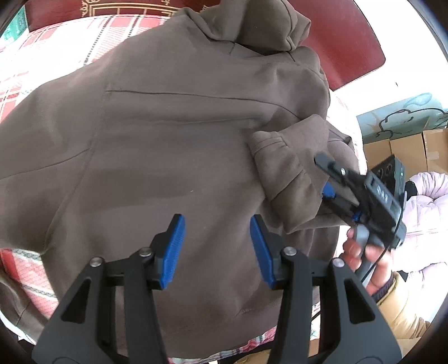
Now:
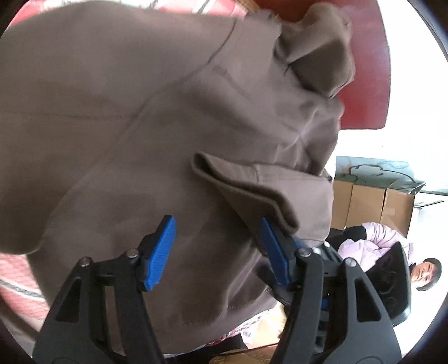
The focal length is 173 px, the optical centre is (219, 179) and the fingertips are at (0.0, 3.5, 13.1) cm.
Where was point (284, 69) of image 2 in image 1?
[230, 48]
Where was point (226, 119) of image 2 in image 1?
[164, 122]
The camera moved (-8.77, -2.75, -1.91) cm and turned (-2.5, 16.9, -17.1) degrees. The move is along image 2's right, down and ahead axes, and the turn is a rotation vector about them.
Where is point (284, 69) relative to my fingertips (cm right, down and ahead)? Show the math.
In image 1: (230, 48)
Lens distortion: too large to triangulate
Estimated depth ~ 20.0 cm
Right of the camera ~ 9.5 cm
Down from the camera ~ -15.9 cm
Offset = (right, down, depth) - fingertips = (9.5, -15.9, 20.0) - (0.0, 3.5, 13.1) = (9.5, -19.4, 6.9) cm
Between the fingers? no
